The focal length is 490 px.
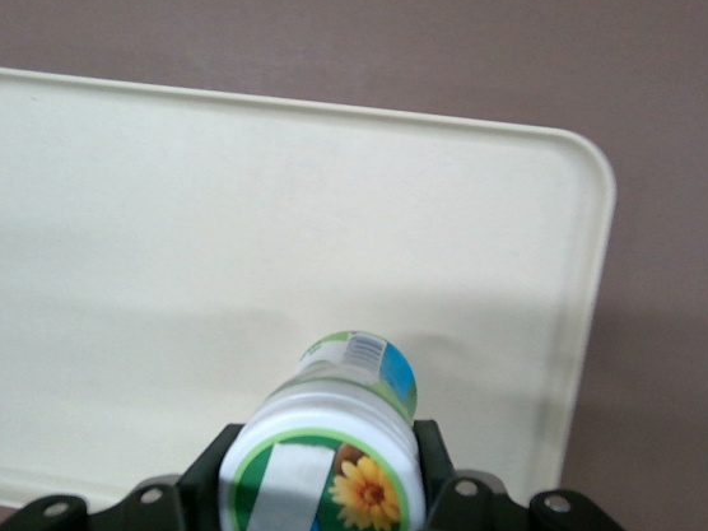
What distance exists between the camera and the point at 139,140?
283mm

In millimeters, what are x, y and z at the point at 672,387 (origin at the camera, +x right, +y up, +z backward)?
(179, -69, -270)

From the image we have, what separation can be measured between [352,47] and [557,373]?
0.699 feet

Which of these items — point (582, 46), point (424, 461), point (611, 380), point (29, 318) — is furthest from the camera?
point (29, 318)

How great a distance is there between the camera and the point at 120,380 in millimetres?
304

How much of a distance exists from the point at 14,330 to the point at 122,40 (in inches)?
7.46

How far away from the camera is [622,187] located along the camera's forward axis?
259mm

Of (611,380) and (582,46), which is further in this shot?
(611,380)

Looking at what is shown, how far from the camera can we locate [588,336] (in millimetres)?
271

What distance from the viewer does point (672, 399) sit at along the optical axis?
27.1 cm

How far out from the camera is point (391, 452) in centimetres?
11.8

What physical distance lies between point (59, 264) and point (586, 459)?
0.335m

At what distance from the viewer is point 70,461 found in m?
0.316

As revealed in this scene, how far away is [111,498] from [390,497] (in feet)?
0.901

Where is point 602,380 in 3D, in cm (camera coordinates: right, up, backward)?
(14.1, -6.5, -27.3)

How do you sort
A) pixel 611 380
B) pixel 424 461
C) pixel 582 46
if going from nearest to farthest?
pixel 424 461, pixel 582 46, pixel 611 380

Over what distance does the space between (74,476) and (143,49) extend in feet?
0.884

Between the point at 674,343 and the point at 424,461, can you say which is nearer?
the point at 424,461

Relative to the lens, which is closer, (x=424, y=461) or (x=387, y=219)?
(x=424, y=461)

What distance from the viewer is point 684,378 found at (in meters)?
0.268

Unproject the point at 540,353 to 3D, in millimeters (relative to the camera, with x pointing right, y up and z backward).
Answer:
(105, -50, -273)

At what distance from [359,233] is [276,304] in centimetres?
6.4

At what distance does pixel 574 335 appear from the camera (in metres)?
0.270
